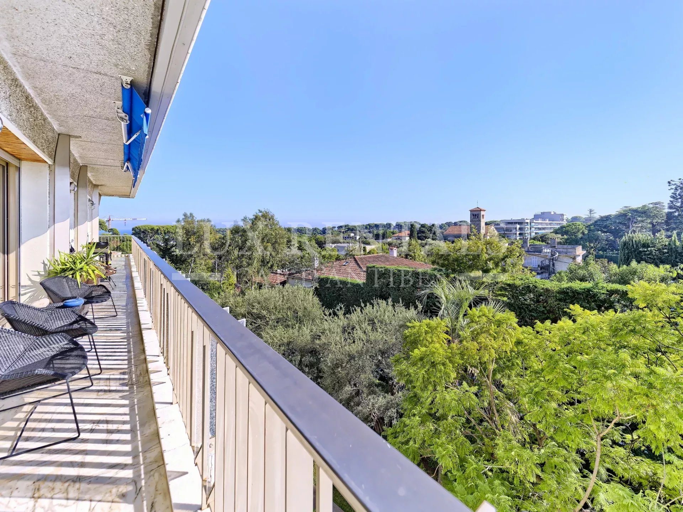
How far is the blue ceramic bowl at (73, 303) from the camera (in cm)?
301.2
